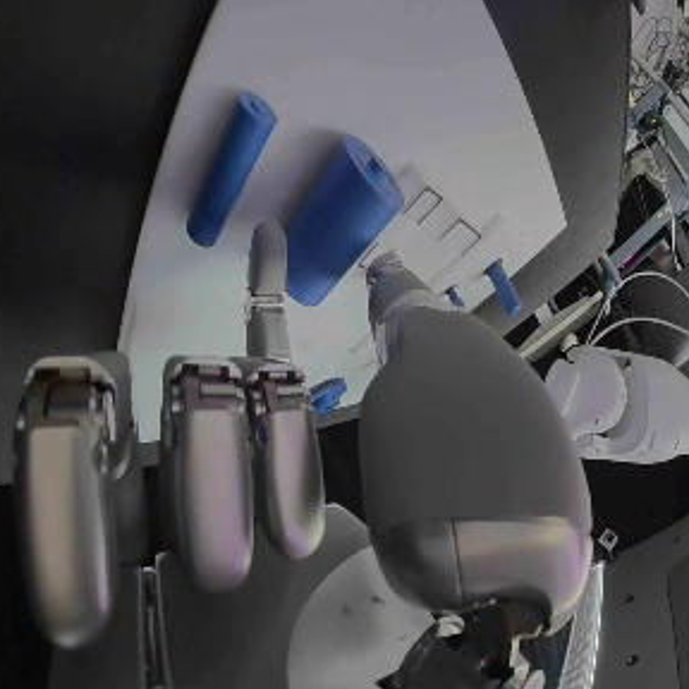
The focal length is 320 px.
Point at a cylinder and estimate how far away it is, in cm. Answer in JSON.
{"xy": [230, 166], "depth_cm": 9.9}
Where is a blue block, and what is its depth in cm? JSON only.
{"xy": [338, 214], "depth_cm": 12.1}
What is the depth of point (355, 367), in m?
0.362
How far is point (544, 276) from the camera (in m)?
0.434
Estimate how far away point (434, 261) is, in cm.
19.8
